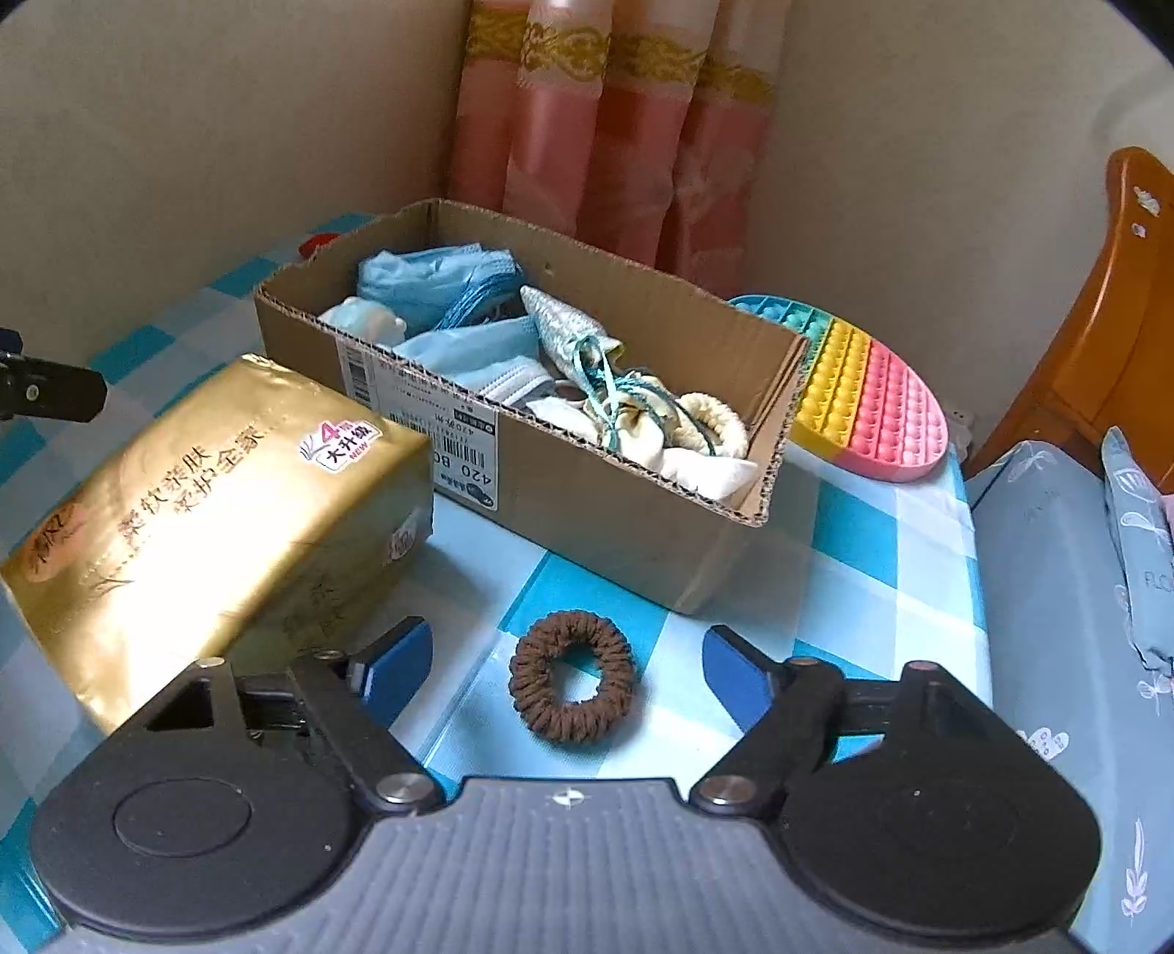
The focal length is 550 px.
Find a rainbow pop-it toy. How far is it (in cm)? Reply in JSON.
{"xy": [866, 415], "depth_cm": 32.7}
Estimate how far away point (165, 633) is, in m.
0.106
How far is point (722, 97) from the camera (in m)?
0.515
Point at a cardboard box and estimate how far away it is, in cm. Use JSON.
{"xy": [670, 544], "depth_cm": 18.4}
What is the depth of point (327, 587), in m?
0.147
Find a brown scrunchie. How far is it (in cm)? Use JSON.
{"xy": [556, 720], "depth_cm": 16.2}
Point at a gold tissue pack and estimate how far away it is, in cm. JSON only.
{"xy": [254, 525], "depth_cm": 13.2}
